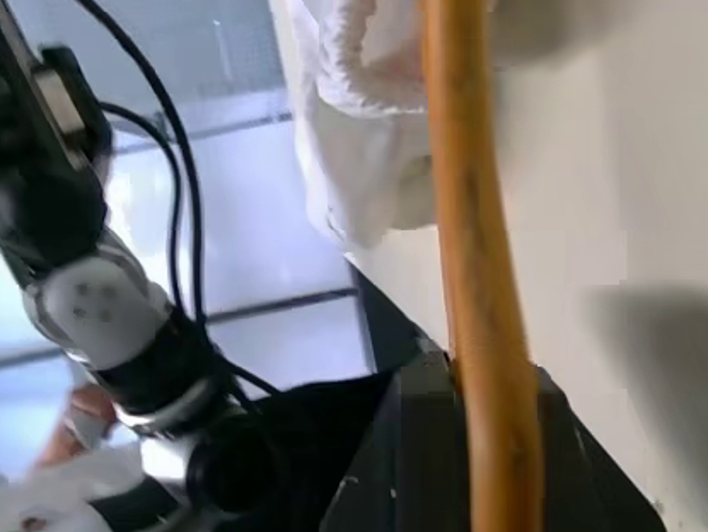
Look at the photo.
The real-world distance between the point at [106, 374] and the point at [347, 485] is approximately three hundred twenty-eight millimetres.
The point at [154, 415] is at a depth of three hundred seventy-nine millimetres.
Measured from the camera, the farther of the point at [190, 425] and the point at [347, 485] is the point at [190, 425].
